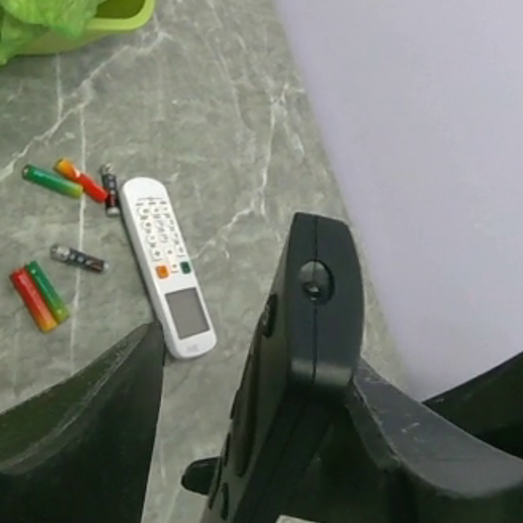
Prompt: If a lamp at the camera lit two equally pale objects, which would get more light, the remote control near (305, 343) or the white remote?
Response: the remote control

Prompt: Would the white remote be in the half of this photo touching the neighbouring image if the neighbour went on the left?
Response: yes

Prompt: Which appears later when sweeping across the photo from right to left, the white remote or the remote control?
Response: the white remote

Prompt: Which wording, closer to or farther from, turns 'the white remote is ___ the lens than the remote control' into an incorrect statement?
Response: closer to

